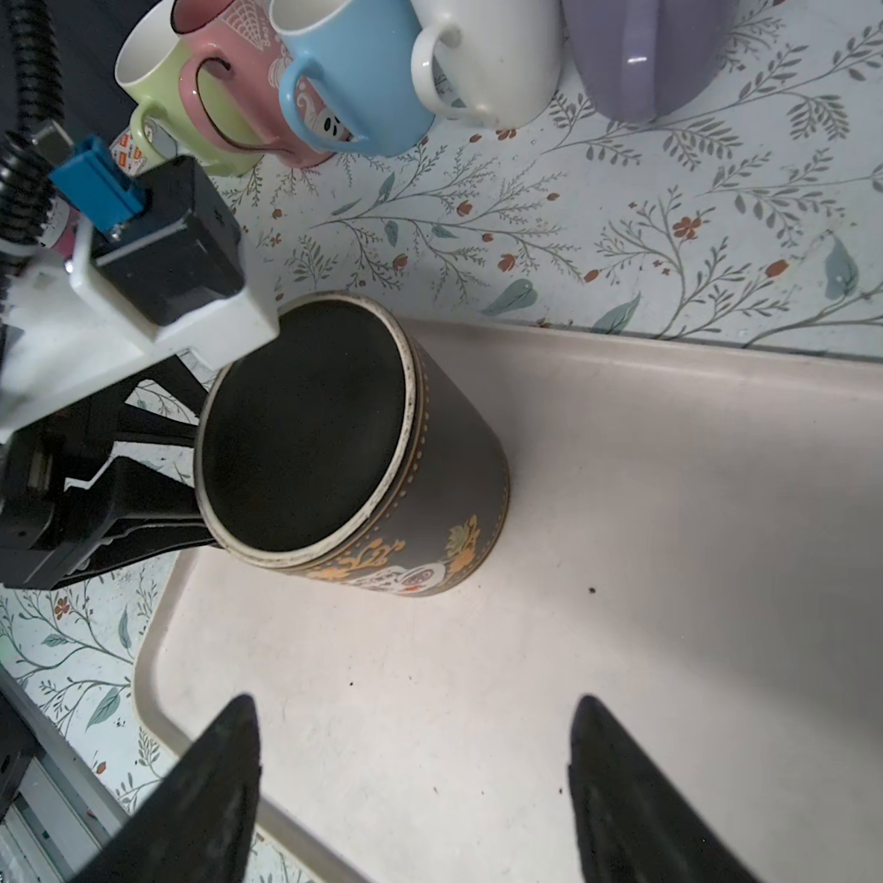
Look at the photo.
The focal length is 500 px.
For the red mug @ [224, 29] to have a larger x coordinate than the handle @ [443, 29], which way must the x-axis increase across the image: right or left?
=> left
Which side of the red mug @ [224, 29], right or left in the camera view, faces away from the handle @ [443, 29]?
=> left
